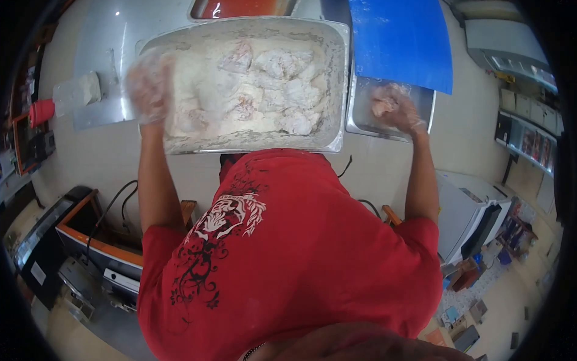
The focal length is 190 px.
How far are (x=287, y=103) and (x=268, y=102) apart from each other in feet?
0.17

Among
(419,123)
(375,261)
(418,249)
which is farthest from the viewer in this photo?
(419,123)

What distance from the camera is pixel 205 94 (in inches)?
16.80

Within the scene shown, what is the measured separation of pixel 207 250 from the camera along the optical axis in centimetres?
18.4

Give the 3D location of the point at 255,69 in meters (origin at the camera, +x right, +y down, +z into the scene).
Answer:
(-0.085, -0.293, 0.426)

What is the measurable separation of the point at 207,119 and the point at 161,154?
0.628ft

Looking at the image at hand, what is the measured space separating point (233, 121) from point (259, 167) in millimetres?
241

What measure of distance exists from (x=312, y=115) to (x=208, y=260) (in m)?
0.43

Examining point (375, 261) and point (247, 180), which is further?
point (247, 180)

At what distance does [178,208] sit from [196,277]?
24.7cm

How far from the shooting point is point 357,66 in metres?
0.39

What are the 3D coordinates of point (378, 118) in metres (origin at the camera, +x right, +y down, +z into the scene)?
(0.264, -0.179, 0.481)

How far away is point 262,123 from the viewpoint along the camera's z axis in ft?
1.72

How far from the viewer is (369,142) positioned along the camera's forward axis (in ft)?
5.04

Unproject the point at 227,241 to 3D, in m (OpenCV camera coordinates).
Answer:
(-0.067, 0.068, 0.193)

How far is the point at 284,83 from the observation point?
1.459 feet

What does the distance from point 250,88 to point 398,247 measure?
506 millimetres

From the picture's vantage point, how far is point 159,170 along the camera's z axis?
0.976ft

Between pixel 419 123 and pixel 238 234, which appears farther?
pixel 419 123

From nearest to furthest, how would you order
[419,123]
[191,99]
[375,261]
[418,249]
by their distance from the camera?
[375,261] < [418,249] < [419,123] < [191,99]

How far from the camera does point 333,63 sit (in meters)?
0.40

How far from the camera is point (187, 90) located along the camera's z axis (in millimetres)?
434

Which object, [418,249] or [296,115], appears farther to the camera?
[296,115]
